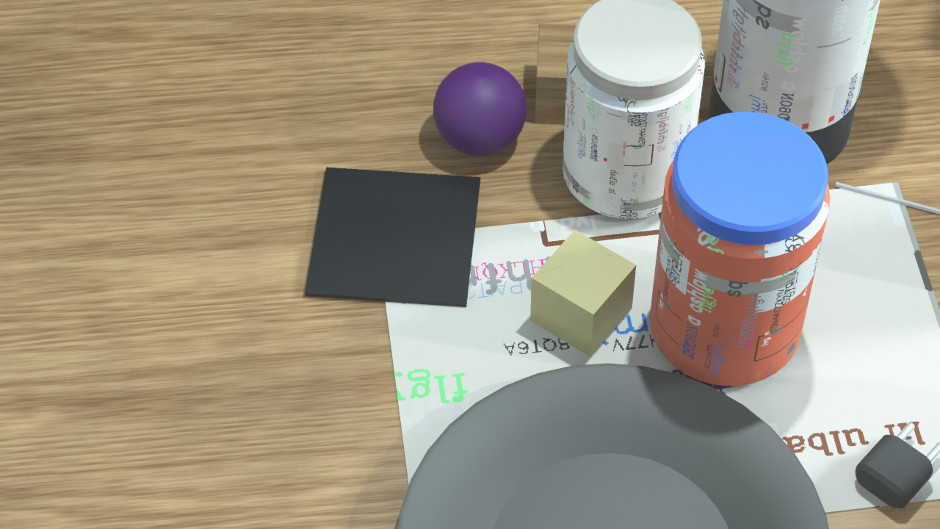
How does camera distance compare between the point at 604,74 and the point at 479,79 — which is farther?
the point at 479,79

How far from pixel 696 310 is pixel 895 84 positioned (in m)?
0.274

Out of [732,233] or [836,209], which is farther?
[836,209]

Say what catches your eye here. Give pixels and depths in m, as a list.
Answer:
- jar [738, 247]: 1.019 m
- tile [394, 237]: 1.182 m

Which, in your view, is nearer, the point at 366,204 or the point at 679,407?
the point at 679,407

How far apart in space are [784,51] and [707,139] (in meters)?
0.116

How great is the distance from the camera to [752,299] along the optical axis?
1.048 meters

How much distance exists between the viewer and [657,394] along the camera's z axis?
3.611 feet

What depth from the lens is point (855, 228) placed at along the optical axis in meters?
1.187

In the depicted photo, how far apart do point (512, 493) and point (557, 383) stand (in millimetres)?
68

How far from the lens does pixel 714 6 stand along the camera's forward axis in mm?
1296

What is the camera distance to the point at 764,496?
1.066 metres

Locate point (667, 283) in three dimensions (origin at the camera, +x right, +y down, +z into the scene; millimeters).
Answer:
(106, 10, 1078)

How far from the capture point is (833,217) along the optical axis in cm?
119.2

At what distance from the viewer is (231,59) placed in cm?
127.3

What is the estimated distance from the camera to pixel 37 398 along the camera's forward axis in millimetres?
1123

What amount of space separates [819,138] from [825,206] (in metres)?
0.162

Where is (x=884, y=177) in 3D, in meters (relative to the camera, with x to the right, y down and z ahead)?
(0.251, -0.053, 1.211)
